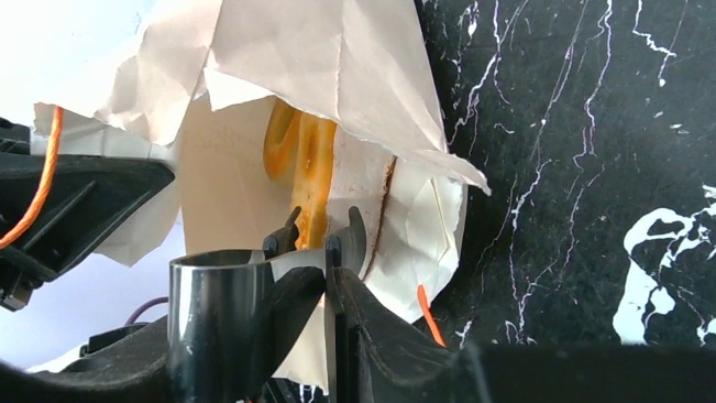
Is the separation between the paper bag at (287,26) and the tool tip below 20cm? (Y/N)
Y
